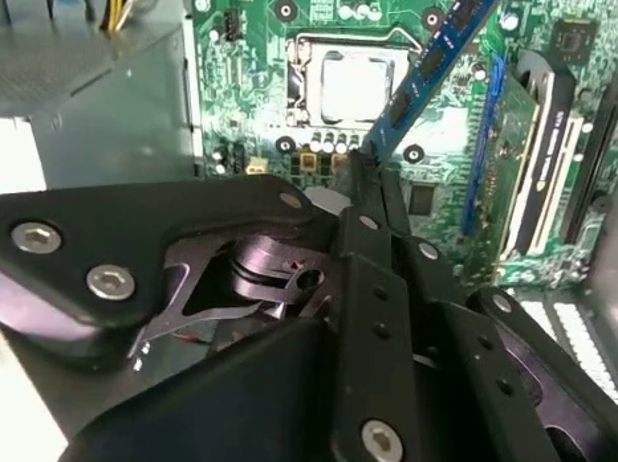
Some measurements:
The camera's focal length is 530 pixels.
Could you estimate how far the memory stick at x=462, y=27 is from the camera?
About 15.9cm
At what distance from the camera does pixel x=598, y=454 appear?
About 9.1cm
5cm — is pixel x=486, y=330 closer than that to the camera? Return a boolean.
False
From this vantage point, how far off is pixel x=273, y=89?
About 29.1cm
Now determine: pixel x=143, y=137 or pixel x=88, y=368, which is farther from the camera?
Pixel x=143, y=137
What distance is pixel x=565, y=204 from the camera at?
About 30.8cm
What is the distance between the camera and pixel x=125, y=380?
About 7.5cm
